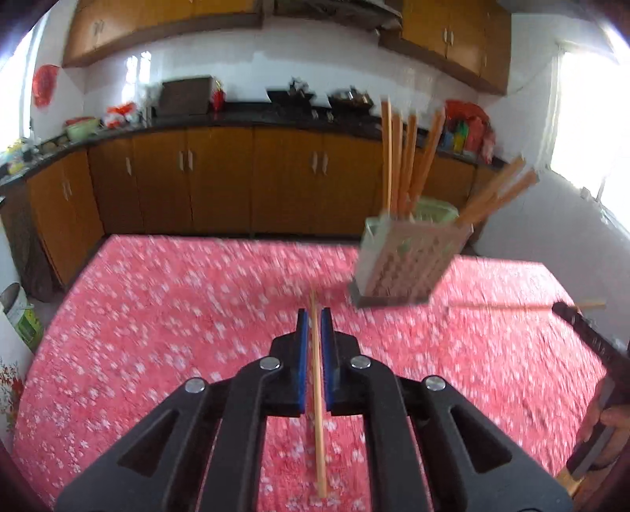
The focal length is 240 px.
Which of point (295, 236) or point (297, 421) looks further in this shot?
point (295, 236)

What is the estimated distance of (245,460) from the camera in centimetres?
3.9

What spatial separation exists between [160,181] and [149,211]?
232 millimetres

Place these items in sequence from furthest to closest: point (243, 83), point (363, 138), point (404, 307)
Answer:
point (243, 83) > point (363, 138) > point (404, 307)

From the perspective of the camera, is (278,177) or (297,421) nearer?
(297,421)

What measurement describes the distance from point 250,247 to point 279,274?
83 millimetres

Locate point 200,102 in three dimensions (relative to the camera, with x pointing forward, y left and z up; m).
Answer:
(1.329, 0.813, 1.104)

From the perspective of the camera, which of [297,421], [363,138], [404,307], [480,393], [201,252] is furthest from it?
[363,138]

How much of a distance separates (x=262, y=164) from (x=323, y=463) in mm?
1321

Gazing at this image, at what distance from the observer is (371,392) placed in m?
0.064

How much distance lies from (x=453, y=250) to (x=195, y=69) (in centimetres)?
196.3

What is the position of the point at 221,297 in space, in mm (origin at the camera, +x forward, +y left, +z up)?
(302, 122, -53)

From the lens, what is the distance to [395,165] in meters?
0.189

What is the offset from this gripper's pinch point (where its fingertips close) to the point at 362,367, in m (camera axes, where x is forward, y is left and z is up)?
(-0.056, -0.016, -0.002)

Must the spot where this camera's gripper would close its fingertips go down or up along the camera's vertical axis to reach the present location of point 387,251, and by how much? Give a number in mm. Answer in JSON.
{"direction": "up", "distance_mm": 42}

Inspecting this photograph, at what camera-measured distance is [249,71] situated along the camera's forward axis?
4.321 ft

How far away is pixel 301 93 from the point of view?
1.152 m

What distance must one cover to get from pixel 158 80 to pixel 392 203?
204.2cm

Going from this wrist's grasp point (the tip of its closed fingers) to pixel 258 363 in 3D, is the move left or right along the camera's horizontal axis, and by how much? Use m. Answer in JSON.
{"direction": "left", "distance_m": 0.019}

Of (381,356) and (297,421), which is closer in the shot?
(297,421)

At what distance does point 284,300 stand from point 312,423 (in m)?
0.167

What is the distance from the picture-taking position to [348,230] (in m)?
1.598

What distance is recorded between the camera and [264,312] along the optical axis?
295 mm

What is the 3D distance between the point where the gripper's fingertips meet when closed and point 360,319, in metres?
0.194

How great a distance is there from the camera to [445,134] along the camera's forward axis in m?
1.651

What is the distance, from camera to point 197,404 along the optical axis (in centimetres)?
5.6

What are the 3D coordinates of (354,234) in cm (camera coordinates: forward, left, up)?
(162.6, -27.7, 15.7)
